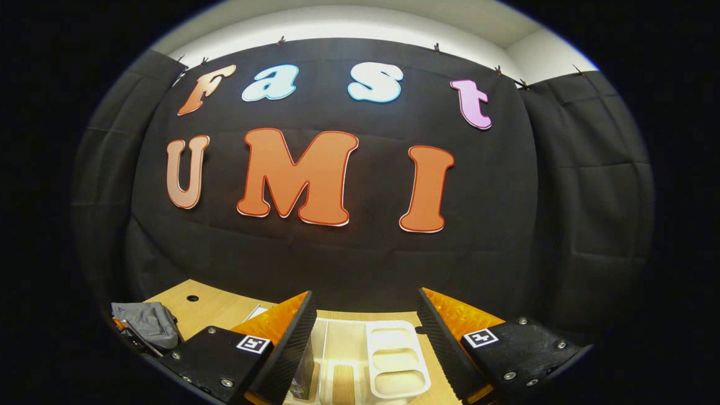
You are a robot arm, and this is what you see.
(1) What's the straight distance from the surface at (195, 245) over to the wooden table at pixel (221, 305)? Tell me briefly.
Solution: Approximately 28.0 cm.
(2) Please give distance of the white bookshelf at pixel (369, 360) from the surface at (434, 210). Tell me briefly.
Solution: That's roughly 49.9 cm.
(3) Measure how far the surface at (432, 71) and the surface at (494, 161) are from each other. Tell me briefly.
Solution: It comes to 46.1 cm.
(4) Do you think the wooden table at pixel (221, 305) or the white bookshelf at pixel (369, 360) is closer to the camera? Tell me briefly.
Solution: The white bookshelf sits closer.
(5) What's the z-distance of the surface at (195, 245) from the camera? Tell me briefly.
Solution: Looks like 56.5 cm.
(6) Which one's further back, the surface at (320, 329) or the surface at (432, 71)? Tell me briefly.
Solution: I'd go with the surface at (432, 71).
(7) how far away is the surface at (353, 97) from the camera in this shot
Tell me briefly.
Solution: Around 55.9 cm.
